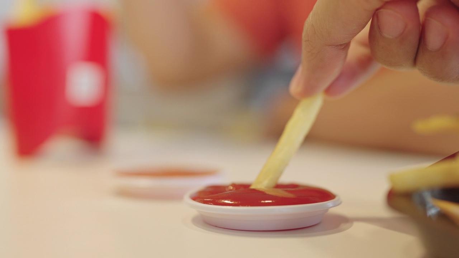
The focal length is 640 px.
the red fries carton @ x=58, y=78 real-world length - 0.130 m
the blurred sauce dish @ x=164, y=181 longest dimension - 0.063 m
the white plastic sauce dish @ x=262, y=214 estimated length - 0.069 m
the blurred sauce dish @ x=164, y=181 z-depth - 0.370 m
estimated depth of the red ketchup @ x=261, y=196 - 0.284 m
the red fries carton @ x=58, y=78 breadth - 0.090 m
